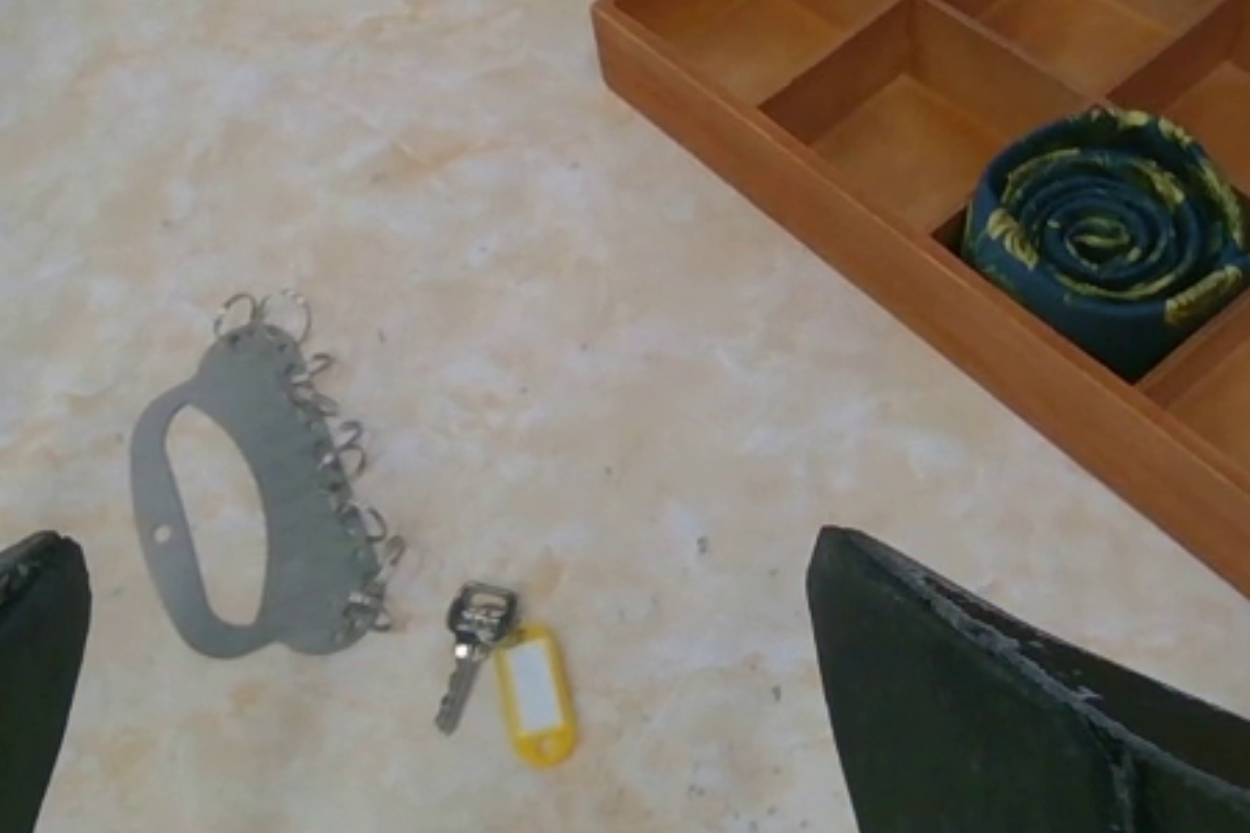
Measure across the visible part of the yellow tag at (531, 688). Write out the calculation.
Physical size: about 4.5 cm
Opposite edges: (518, 633), (551, 765)
Size in pixels = sqrt((551 - 518)^2 + (765 - 633)^2) = 136 px
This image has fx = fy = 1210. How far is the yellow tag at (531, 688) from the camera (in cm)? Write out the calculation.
Depth = focal length * physical size / size in pixels = 1210 * 4.5 / 136 = 40.0 cm
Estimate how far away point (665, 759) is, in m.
0.386
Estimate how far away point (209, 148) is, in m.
0.567
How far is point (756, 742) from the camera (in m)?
0.383
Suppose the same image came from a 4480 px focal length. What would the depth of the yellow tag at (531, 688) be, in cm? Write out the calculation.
Depth = focal length * physical size / size in pixels = 4480 * 4.5 / 136 = 148.2 cm
